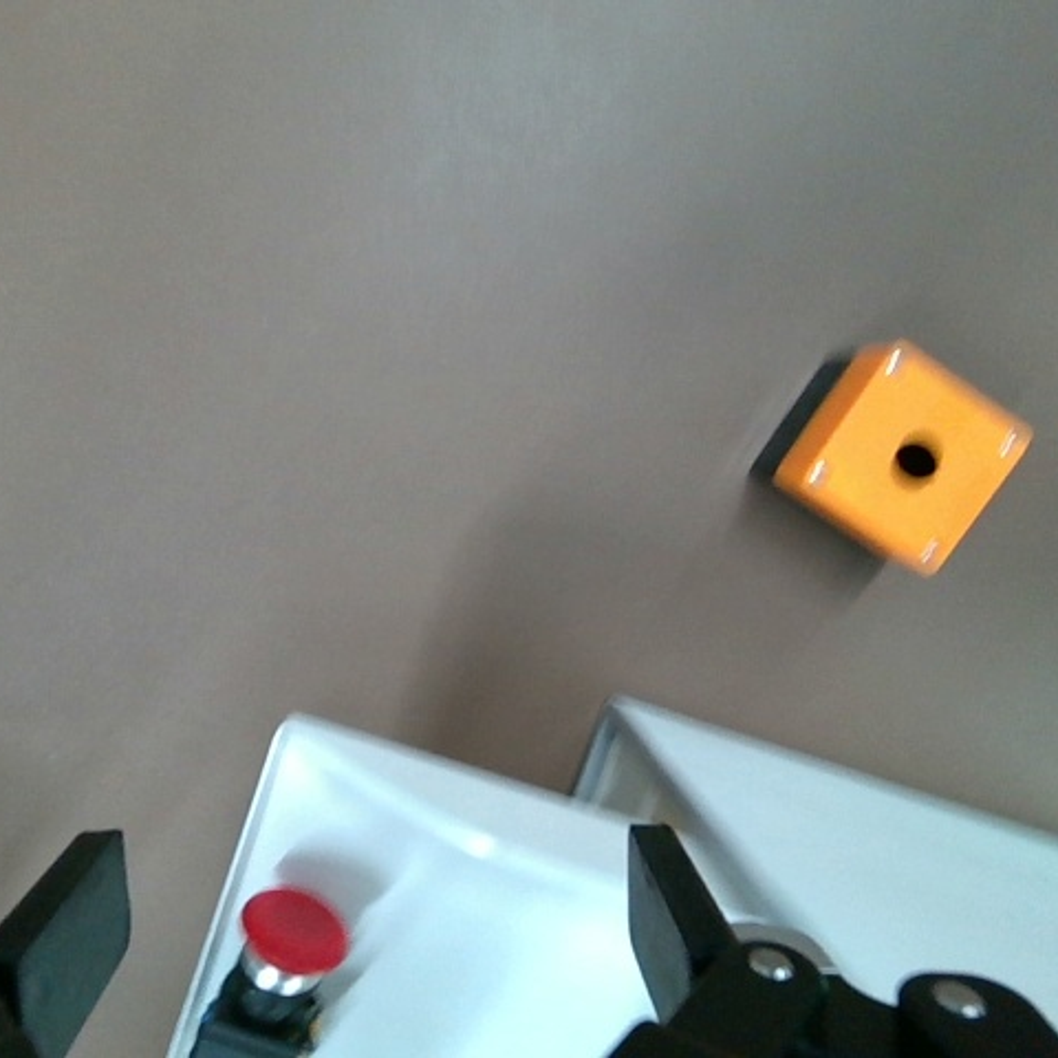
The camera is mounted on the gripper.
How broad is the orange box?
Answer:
84 millimetres
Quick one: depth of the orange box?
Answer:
382 millimetres
